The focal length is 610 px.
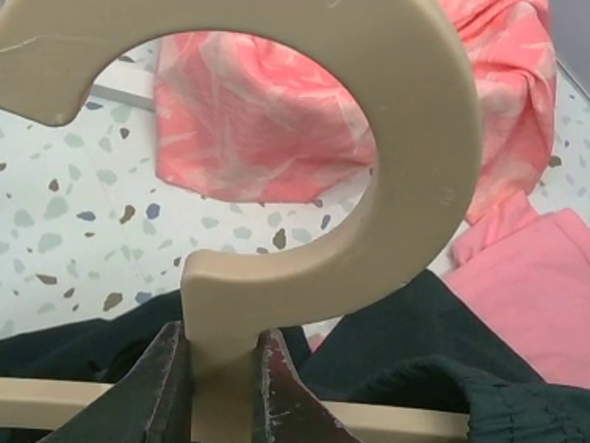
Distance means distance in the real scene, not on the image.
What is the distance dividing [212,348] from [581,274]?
51.0cm

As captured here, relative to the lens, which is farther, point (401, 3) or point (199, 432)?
point (199, 432)

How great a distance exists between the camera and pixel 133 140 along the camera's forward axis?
0.564 m

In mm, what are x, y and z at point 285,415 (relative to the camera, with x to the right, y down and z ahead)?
(-1, 28, 88)

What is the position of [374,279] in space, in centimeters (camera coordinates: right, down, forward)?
(1.4, 1.0, 11.1)

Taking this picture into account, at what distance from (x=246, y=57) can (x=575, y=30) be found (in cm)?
44.9

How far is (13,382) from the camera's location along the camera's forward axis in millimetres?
135

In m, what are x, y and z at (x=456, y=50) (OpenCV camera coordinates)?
(0.022, -0.023, 0.085)

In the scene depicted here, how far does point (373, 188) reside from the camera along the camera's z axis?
0.102 metres

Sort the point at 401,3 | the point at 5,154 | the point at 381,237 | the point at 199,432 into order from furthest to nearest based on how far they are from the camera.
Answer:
the point at 5,154
the point at 199,432
the point at 381,237
the point at 401,3

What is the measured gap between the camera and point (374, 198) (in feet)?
0.331

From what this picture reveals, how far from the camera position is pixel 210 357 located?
0.129 m

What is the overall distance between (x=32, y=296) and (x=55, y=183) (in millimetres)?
106

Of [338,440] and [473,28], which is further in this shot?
[473,28]

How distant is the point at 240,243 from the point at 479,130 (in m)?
0.450

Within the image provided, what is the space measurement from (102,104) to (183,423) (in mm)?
518

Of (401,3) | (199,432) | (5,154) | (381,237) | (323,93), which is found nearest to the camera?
(401,3)

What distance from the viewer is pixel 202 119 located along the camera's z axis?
53.0 centimetres

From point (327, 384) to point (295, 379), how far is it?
347mm

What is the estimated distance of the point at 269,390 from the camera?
9.9cm

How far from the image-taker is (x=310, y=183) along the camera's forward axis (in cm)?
55.7

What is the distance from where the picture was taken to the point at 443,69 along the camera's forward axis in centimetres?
8.6

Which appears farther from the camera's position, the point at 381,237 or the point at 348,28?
the point at 381,237
